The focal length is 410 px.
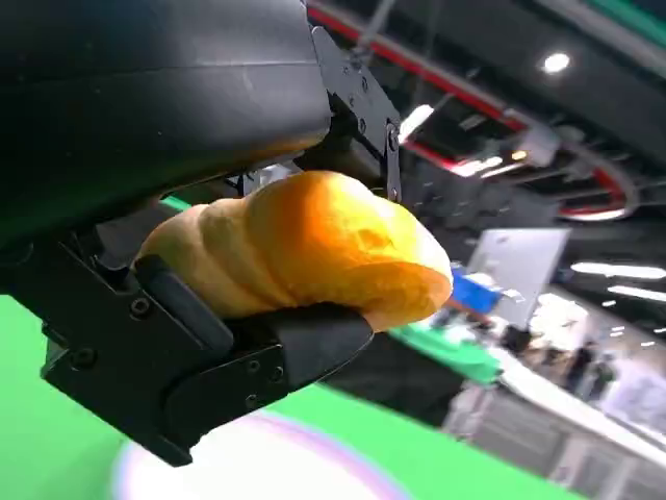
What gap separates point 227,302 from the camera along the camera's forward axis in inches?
4.04

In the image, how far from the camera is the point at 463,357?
1100 millimetres

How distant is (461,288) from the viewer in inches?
48.47

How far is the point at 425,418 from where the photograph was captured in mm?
1102

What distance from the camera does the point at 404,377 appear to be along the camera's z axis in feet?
3.533

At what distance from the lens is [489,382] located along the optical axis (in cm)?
112.1

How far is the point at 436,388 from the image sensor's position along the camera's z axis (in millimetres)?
1102

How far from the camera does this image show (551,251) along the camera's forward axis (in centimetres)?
143.8
